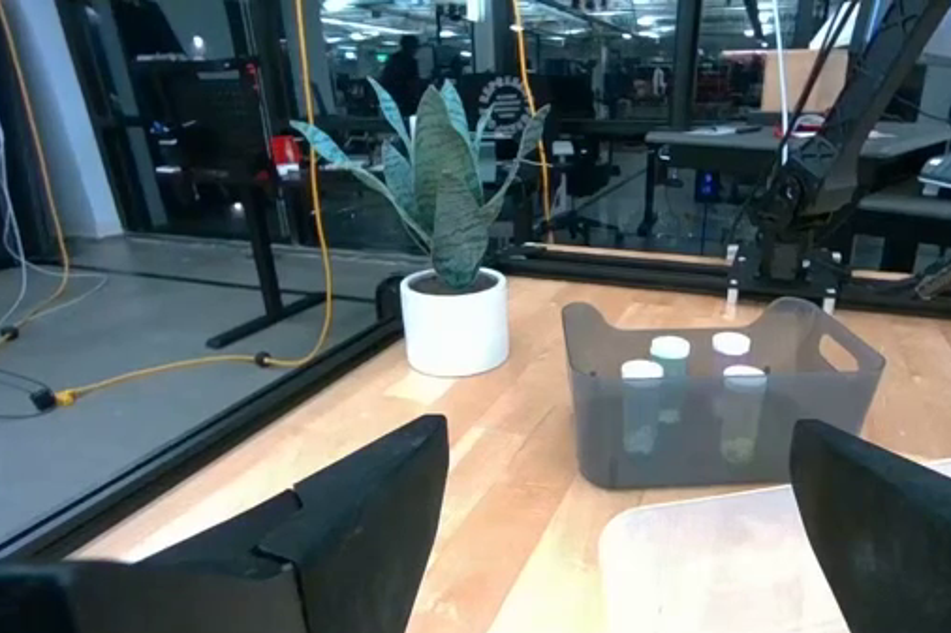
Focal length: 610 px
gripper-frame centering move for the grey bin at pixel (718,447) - Right by 0.084 m; down by 0.137 m.
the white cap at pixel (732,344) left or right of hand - Right.
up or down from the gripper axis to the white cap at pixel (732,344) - Down.
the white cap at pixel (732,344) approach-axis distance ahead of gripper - 0.325 m.
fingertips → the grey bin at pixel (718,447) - 0.291 m.
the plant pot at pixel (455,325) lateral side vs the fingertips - Left.
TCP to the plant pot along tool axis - 0.414 m.
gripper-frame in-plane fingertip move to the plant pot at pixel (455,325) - Left by 0.110 m; down by 0.113 m.
